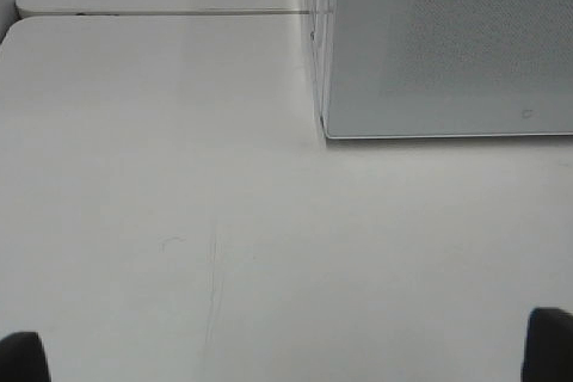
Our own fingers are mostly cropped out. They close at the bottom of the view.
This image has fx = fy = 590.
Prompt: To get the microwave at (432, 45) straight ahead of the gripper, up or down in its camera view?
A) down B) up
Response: B

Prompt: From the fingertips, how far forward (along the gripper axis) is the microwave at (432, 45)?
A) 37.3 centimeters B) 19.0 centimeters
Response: A

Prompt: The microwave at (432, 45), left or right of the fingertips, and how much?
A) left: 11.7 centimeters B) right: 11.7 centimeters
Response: B

